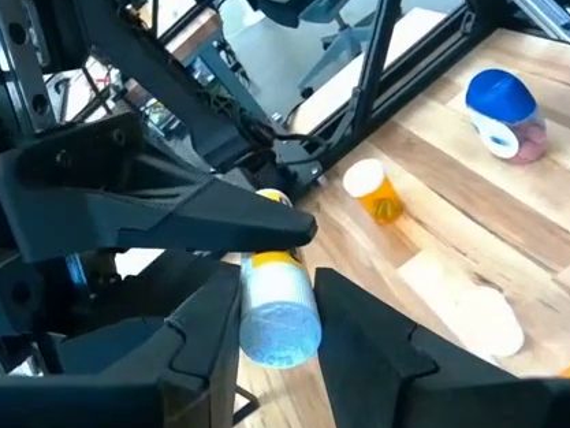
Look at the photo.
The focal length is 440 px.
point x=357, y=425 to point x=62, y=237 straight line (centimeters)	9.4
camera-to-point x=357, y=425 distance (centimeters)	7.9
point x=372, y=194 range from camera (centimeters)	48.7
